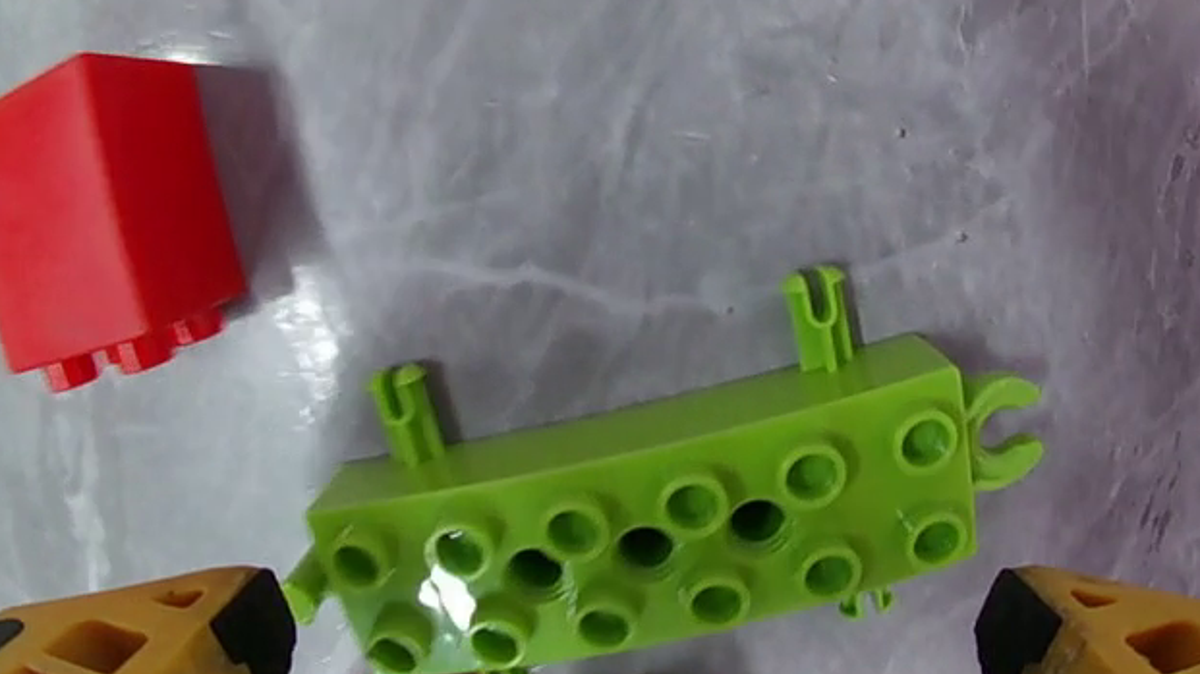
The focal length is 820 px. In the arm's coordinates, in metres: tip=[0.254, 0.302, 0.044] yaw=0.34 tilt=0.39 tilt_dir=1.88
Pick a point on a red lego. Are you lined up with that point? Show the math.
Red lego: pixel (97, 213)
Spot straight below the gripper: (643, 567)
Error right in the picture ≈ -0.070 m
Error up in the picture ≈ 0.051 m
Picture right, in the arm's axes = (cos(yaw), sin(yaw)) = (cos(0.34), sin(0.34)) = (0.943, 0.333)
Picture up, in the arm's axes = (-sin(yaw), cos(yaw)) = (-0.333, 0.943)
Move = error right × picture right + error up × picture up = -0.070 × (0.943, 0.333) + 0.051 × (-0.333, 0.943) = (-0.083, 0.025) m
Goal = tip + move = (0.254, 0.302) + (-0.083, 0.025) = (0.171, 0.327) m
Distance to move = √((-0.083)² + 0.025²) = 0.087 m
Lined up (within 0.02 m)? 0.087 ≥ 0.02, so no
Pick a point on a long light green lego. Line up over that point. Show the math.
Long light green lego: pixel (669, 530)
Spot straight below the gripper: (643, 567)
Error right in the picture ≈ 0.004 m
Error up in the picture ≈ 0.008 m
Picture right, in the arm's axes = (cos(yaw), sin(yaw)) = (cos(0.34), sin(0.34)) = (0.943, 0.333)
Picture up, in the arm's axes = (-sin(yaw), cos(yaw)) = (-0.333, 0.943)
Move = error right × picture right + error up × picture up = 0.004 × (0.943, 0.333) + 0.008 × (-0.333, 0.943) = (0.001, 0.009) m
Goal = tip + move = (0.254, 0.302) + (0.001, 0.009) = (0.255, 0.311) m
Distance to move = √(0.001² + 0.009²) = 0.009 m
Lined up to begin with (within 0.02 m)? 0.009 < 0.02, so yes
